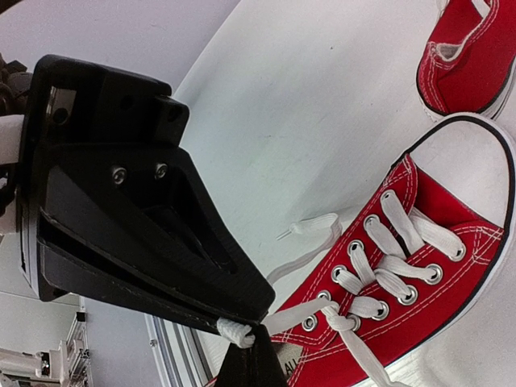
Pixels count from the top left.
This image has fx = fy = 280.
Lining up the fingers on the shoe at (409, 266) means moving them 7.3 cm to the right and 0.6 cm up.
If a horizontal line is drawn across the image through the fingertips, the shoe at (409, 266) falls above it.
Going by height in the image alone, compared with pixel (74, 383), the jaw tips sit higher.
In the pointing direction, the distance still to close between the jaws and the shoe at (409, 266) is 2.6 cm.
